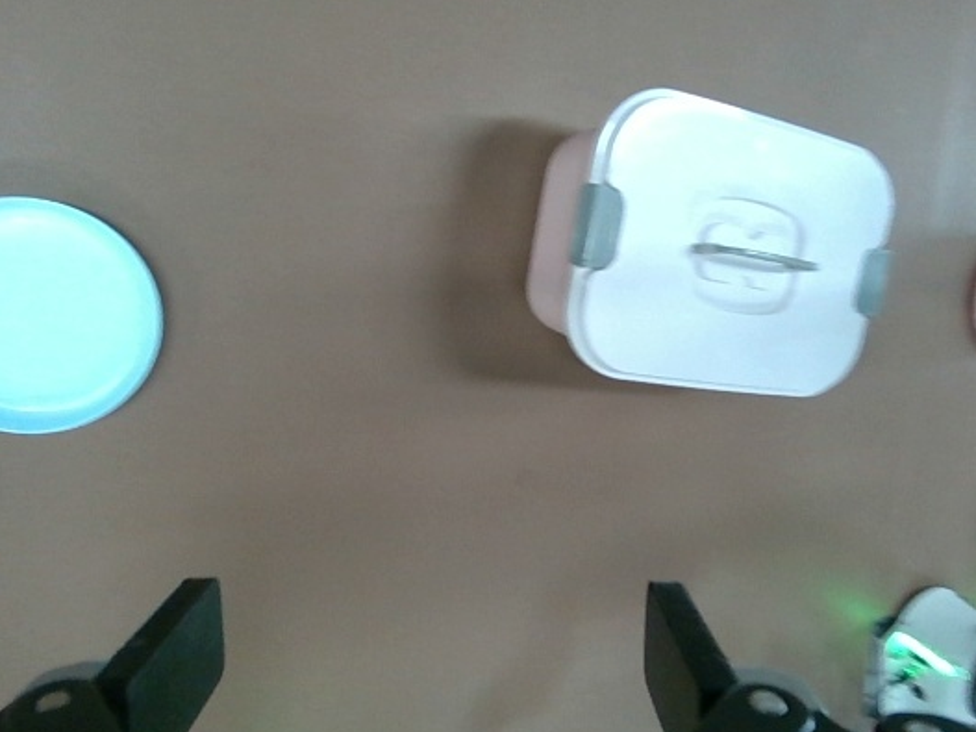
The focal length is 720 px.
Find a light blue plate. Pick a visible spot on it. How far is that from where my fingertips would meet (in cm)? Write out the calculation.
Where the fingertips would meet: pixel (433, 622), depth ≈ 16.4 cm
Light blue plate: pixel (21, 306), depth ≈ 56.5 cm
Ahead = object depth - fingertip depth = 56.5 - 16.4 = 40.1 cm
Right of the fingertips ≈ -35.2 cm
Down from the fingertips ≈ -9.7 cm
Total distance = √(ahead² + right² + down²) = √(40.1² + (-35.2)² + (-9.7)²) = 54.2 cm
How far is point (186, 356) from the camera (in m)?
0.619
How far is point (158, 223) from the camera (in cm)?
59.2
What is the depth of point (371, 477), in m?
0.703
